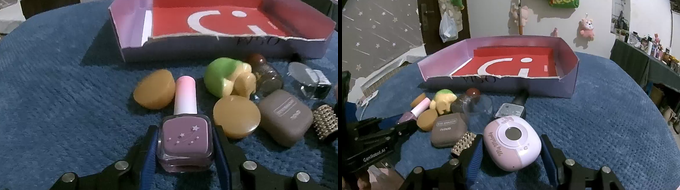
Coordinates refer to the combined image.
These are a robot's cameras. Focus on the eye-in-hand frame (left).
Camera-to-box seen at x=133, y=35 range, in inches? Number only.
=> 10.1
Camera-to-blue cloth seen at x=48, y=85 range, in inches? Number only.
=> 6.6
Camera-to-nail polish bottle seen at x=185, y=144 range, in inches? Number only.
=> 4.2
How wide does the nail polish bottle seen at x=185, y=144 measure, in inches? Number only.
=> 1.3
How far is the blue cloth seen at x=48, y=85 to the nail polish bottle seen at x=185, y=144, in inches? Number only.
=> 6.9
